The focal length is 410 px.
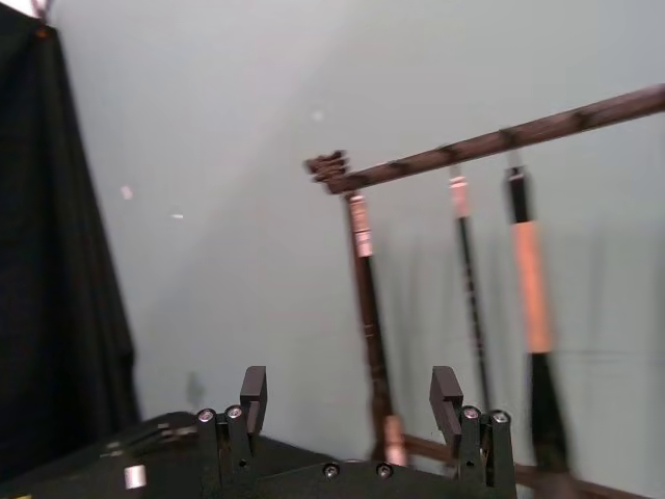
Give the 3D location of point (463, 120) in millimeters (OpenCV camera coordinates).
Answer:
(129, -125, 394)

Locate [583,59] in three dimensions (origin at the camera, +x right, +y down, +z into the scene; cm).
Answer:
(20.4, -15.3, 32.7)

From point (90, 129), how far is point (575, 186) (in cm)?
99.9

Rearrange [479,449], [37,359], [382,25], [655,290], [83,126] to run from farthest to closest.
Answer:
1. [83,126]
2. [37,359]
3. [382,25]
4. [655,290]
5. [479,449]

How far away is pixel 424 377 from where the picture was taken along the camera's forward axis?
446 mm

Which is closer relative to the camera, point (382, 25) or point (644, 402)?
point (644, 402)

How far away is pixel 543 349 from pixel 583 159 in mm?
178

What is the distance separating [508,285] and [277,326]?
0.33 m

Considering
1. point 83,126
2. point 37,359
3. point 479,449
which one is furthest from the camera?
point 83,126

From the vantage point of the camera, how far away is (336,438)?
0.54 metres

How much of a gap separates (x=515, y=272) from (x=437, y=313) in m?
0.09

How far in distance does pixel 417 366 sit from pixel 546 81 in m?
0.30

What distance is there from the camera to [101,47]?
865 mm

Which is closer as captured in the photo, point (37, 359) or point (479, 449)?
point (479, 449)

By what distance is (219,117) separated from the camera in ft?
2.06

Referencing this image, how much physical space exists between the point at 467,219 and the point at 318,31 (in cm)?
34.0

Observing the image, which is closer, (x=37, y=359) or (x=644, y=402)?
(x=644, y=402)

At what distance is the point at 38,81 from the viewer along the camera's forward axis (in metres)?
0.85

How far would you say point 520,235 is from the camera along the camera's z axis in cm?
24.1

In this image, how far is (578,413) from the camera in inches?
13.86

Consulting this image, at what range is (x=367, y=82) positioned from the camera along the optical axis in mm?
458

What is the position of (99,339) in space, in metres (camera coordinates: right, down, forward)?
(-0.464, 0.180, 0.816)

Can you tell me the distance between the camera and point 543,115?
1.148ft
